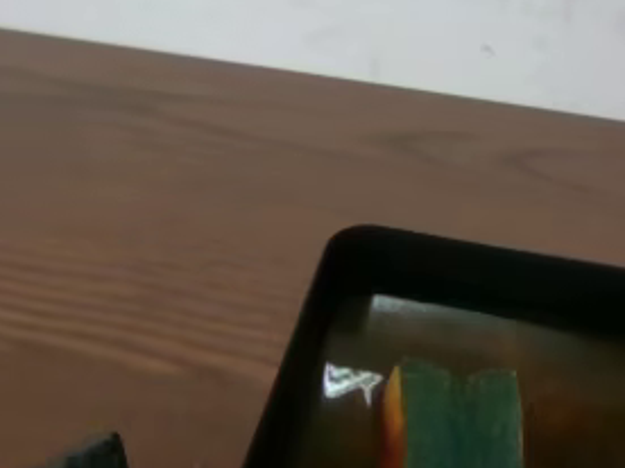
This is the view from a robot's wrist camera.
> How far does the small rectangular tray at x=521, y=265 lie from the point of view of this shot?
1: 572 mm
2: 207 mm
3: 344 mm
3
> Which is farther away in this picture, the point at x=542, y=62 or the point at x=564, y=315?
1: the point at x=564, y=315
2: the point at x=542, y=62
2
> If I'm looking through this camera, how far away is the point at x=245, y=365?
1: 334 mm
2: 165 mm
1
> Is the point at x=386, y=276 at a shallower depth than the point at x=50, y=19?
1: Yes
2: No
1
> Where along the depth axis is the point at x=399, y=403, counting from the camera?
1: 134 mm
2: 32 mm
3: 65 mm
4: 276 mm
4
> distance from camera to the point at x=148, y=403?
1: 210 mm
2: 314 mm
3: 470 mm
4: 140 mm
2
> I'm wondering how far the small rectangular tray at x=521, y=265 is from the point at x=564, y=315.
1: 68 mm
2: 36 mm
2
